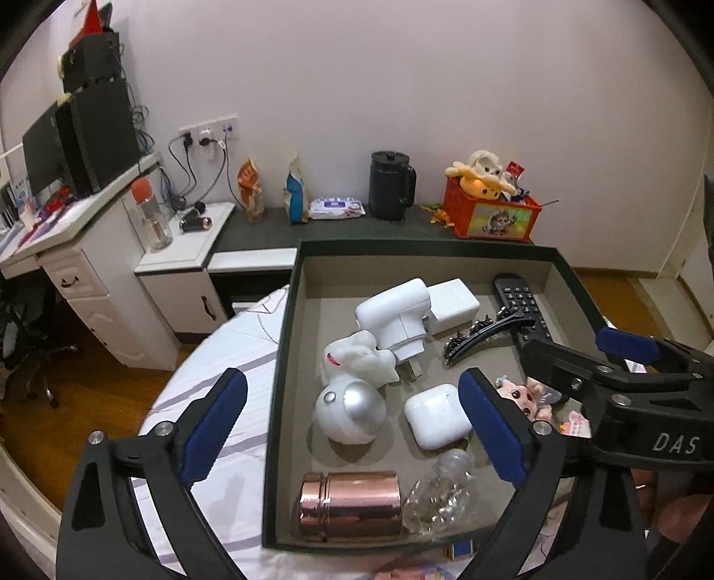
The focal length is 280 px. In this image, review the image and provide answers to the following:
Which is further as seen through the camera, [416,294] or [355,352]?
[416,294]

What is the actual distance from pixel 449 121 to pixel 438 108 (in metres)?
0.064

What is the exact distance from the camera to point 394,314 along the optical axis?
0.194 meters

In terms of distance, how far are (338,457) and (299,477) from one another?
0.030 meters

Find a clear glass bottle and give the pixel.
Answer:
[440,495]

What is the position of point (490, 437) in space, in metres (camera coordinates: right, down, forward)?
(0.048, 0.049, 0.076)

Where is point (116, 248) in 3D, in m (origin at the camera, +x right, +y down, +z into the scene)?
(-0.755, -0.146, 0.638)

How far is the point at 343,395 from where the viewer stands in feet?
0.501

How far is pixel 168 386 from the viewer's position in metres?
0.199

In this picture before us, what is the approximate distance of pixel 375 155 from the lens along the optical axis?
0.860 metres

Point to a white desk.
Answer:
[67,250]

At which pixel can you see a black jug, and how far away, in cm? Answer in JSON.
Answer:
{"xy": [391, 185], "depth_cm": 85.6}

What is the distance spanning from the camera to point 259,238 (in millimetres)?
880

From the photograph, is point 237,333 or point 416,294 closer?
point 416,294

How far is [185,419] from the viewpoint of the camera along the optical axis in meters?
0.070

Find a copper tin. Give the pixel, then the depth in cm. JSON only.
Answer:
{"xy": [350, 507], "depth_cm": 10.8}

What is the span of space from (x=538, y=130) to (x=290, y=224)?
3.573 ft

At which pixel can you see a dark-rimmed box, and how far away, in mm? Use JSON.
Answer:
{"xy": [286, 339], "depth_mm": 178}

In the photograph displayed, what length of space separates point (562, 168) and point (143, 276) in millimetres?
1778

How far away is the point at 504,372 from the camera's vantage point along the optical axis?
206mm

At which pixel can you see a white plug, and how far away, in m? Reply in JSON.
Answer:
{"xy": [395, 324], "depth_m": 0.194}

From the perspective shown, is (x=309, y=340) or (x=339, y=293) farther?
(x=339, y=293)

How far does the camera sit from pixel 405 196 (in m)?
0.875
